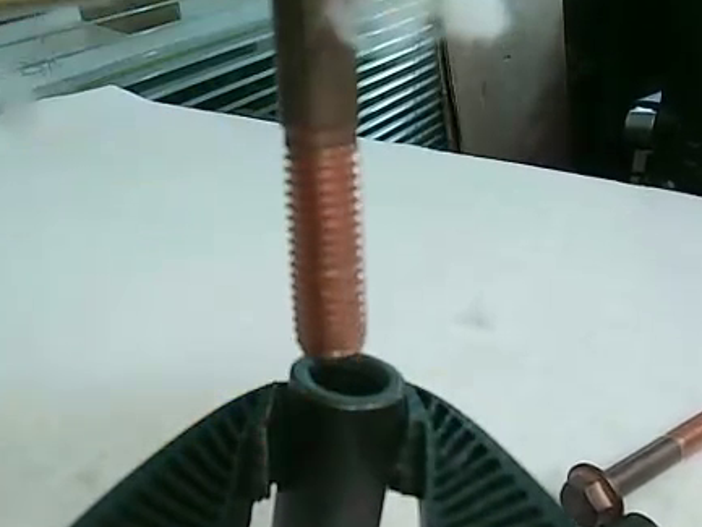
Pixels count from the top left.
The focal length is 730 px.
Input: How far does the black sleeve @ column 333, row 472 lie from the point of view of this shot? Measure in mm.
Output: 117
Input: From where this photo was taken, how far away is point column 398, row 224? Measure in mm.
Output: 438
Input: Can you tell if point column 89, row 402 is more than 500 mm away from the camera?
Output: no
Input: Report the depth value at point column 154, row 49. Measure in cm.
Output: 95
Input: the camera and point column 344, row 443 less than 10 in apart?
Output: yes
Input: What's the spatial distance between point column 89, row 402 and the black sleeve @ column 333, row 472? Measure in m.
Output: 0.22
